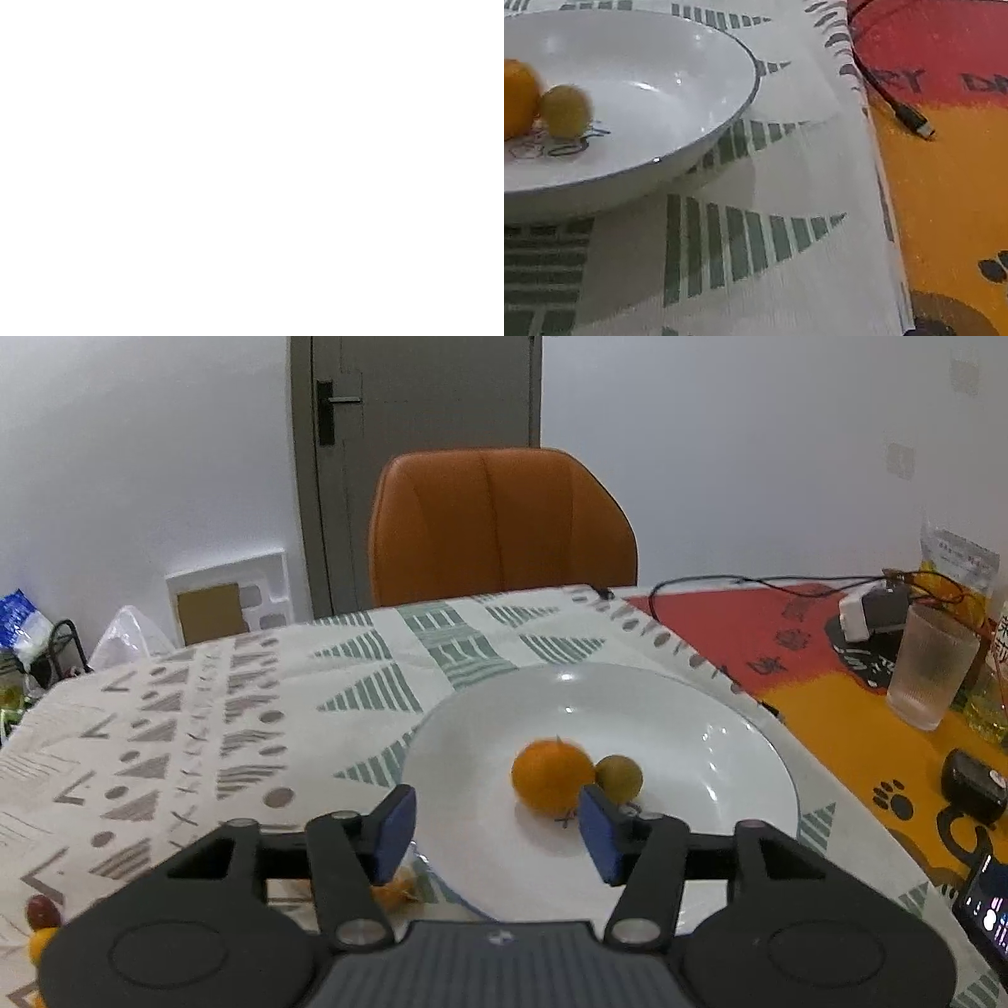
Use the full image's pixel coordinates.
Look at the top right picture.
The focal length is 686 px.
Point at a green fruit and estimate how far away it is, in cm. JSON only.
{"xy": [566, 110], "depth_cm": 32.2}
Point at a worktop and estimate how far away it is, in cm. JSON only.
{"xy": [742, 260], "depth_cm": 25.2}
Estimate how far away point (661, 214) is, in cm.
28.2
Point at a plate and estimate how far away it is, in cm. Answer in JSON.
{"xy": [707, 59], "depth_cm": 34.9}
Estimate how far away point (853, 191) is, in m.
0.272
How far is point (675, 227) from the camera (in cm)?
27.4
